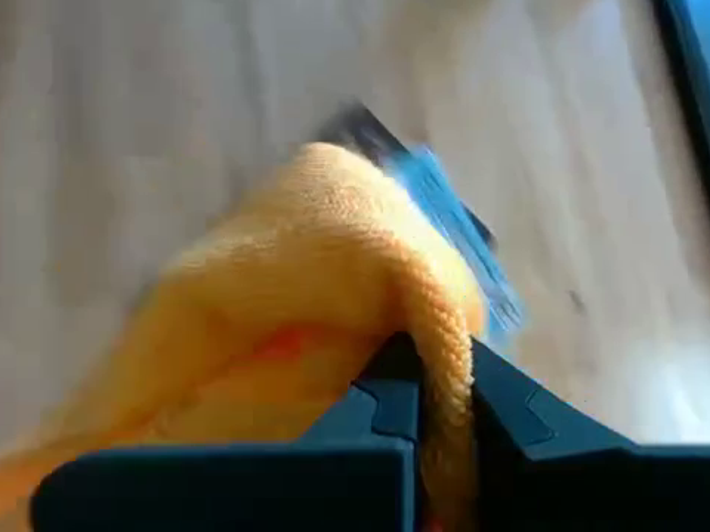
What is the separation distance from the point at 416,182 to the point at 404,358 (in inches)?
11.17

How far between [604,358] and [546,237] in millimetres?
116

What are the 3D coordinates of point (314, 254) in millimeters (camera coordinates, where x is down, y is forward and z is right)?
(-3, 112, -9)

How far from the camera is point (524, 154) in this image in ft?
1.350

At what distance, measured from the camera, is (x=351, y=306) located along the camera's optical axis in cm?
11.1

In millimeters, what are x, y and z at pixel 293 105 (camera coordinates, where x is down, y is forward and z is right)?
(-118, 354, -44)

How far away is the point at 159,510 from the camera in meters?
0.036

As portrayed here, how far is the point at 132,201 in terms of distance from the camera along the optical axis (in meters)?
0.309

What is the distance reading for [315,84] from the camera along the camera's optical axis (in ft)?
1.190

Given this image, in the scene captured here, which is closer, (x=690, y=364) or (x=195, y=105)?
(x=195, y=105)

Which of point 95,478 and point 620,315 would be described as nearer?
point 95,478

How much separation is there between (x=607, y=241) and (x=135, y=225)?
15.17 inches

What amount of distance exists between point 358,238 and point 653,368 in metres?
0.416

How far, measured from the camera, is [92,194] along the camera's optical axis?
303 mm

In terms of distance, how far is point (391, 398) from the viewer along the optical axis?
70 millimetres

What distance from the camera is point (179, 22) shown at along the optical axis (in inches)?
13.43

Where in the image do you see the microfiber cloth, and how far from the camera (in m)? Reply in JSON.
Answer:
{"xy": [321, 281], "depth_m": 0.112}
